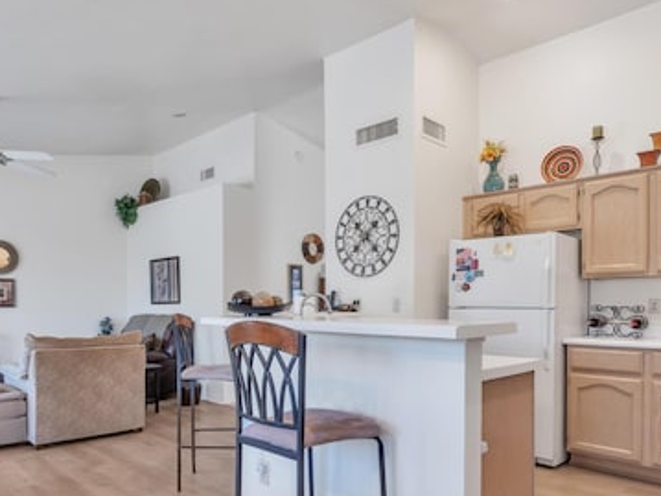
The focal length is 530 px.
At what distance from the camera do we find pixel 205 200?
6.41 meters

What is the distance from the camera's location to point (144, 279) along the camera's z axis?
24.5ft

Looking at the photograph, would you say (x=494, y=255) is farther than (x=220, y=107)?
No

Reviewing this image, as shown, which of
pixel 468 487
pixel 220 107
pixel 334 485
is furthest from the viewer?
pixel 220 107

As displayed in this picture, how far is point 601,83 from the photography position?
4323 mm

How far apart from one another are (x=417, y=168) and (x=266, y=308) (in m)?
1.99

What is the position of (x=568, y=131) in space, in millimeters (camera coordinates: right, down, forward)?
(1901, -910, 4433)

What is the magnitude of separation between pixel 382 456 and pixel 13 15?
11.7 feet

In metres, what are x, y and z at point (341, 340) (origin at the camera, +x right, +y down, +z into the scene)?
(0.05, 0.40, 2.24)

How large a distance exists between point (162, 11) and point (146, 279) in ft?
14.5

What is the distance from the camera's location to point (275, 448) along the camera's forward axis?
180 cm

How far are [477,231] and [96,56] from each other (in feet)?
11.0

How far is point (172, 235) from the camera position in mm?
6963

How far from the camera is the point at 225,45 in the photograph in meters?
4.38

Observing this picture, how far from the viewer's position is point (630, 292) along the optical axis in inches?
157

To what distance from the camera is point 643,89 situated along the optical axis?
13.5 ft

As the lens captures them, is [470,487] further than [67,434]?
No

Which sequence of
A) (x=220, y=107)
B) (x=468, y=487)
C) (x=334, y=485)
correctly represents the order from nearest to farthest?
(x=468, y=487), (x=334, y=485), (x=220, y=107)

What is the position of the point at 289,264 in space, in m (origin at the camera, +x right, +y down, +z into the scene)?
(-0.51, 0.23, 6.59)

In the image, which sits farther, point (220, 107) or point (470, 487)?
point (220, 107)

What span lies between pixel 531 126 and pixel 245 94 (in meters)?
2.80

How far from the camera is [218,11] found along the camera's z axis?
386cm

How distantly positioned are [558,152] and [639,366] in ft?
5.96
